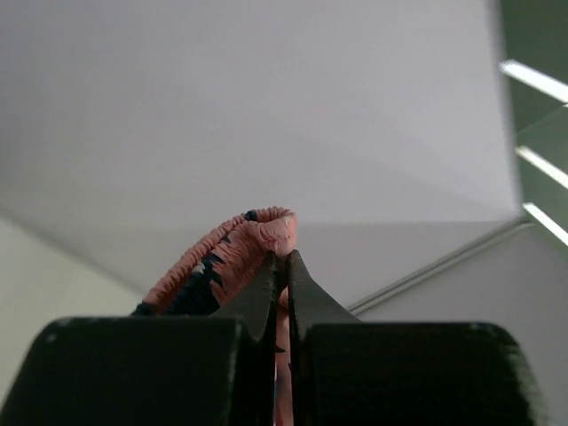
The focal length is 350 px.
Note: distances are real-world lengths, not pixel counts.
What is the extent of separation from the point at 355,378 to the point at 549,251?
3.445 ft

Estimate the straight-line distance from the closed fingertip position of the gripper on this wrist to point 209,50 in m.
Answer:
0.483

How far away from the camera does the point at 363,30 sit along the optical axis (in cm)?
54.5

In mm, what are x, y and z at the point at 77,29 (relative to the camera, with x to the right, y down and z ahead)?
(-289, -259, 486)

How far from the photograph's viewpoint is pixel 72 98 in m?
0.539

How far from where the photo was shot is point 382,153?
0.715 metres

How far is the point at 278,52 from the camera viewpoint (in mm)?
551

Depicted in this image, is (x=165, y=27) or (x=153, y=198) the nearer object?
(x=165, y=27)

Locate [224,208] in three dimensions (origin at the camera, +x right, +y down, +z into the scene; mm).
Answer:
(-127, -16, 732)

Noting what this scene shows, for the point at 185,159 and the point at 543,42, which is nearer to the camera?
the point at 185,159

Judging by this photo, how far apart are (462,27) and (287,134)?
1.101 ft

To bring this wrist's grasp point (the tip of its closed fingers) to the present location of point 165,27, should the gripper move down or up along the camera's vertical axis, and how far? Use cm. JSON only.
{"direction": "up", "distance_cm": 28.9}

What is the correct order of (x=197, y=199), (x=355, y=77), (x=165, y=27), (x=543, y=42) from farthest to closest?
1. (x=543, y=42)
2. (x=197, y=199)
3. (x=355, y=77)
4. (x=165, y=27)

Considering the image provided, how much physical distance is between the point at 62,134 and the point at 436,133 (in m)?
0.684

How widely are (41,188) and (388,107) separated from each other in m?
0.644

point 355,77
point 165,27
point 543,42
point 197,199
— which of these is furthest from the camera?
point 543,42

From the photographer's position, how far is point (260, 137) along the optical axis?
2.113ft

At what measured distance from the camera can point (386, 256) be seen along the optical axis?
942 mm

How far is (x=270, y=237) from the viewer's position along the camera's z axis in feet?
0.499

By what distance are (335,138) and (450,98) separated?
0.745ft

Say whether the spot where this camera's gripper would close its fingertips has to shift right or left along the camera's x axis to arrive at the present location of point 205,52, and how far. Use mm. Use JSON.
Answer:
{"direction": "left", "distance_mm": 120}

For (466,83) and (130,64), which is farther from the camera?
(466,83)

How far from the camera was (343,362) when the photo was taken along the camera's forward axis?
0.109 ft

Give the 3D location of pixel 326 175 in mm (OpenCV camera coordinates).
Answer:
(85, -84, 727)

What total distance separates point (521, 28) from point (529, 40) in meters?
0.051

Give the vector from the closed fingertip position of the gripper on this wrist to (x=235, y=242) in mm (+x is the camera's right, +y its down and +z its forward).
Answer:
(-22, -5, 17)

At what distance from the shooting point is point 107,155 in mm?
609
